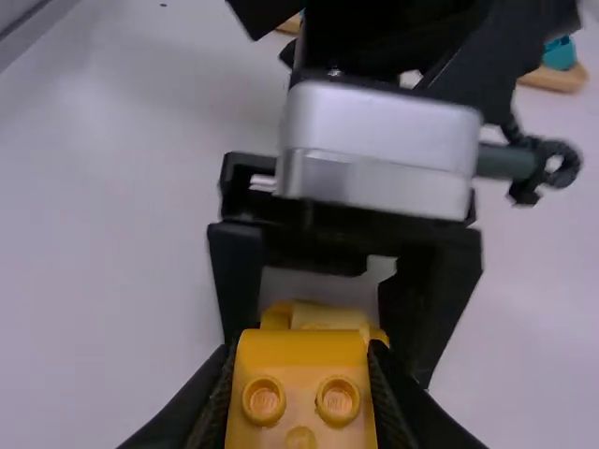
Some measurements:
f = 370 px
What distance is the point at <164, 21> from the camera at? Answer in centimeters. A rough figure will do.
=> 35cm
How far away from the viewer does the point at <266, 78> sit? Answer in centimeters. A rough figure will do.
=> 32cm
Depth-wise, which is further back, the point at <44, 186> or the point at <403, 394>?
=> the point at <44, 186>
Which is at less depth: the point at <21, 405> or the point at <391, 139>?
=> the point at <391, 139>
